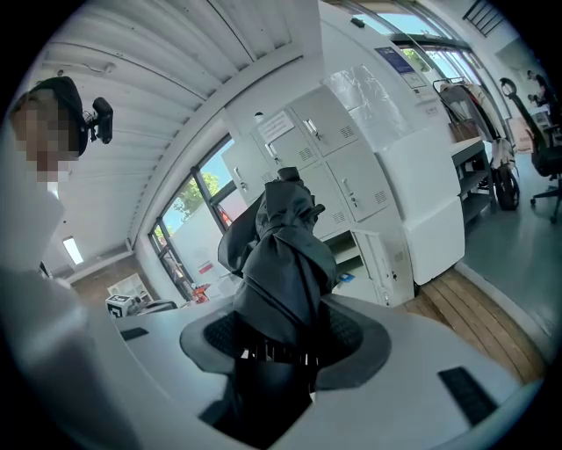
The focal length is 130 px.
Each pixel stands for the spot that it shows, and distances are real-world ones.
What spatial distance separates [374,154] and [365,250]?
62.0 cm

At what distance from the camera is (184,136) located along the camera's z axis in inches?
54.80

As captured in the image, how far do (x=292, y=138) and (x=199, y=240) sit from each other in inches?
91.26

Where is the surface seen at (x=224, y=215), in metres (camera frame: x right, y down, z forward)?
(-0.896, -0.153, 1.993)

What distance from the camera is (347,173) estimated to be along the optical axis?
0.750 m

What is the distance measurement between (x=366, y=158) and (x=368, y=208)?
1.051 feet

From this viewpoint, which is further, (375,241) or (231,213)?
(231,213)

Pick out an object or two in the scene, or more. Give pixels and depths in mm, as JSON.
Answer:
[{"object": "umbrella", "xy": [281, 256], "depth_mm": 98}]

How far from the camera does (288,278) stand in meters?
0.091

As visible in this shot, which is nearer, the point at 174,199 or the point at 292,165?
the point at 292,165

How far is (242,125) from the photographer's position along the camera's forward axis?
1.270 meters

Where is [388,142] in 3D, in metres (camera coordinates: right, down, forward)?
(0.695, -0.535, 0.631)

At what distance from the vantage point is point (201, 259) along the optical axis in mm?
1573

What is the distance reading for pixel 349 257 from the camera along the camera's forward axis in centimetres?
94.1

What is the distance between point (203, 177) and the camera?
1.938m

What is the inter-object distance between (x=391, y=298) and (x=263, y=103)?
230.0cm

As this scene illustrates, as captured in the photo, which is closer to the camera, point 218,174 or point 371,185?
point 371,185

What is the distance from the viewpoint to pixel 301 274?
0.095m
